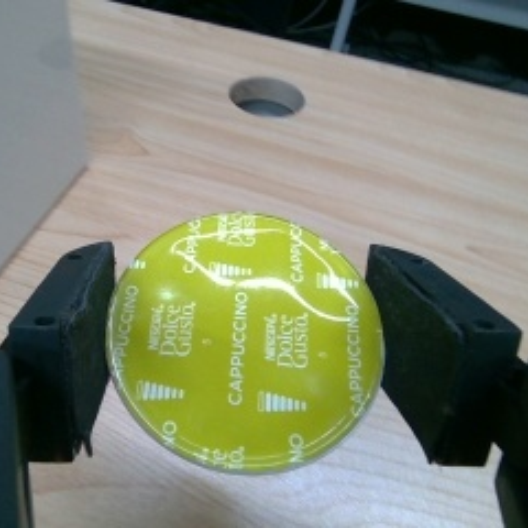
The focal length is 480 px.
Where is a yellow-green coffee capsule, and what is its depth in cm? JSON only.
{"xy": [247, 348], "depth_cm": 8.7}
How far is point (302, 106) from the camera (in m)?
0.32
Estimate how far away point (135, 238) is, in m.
0.23
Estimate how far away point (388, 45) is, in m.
1.81
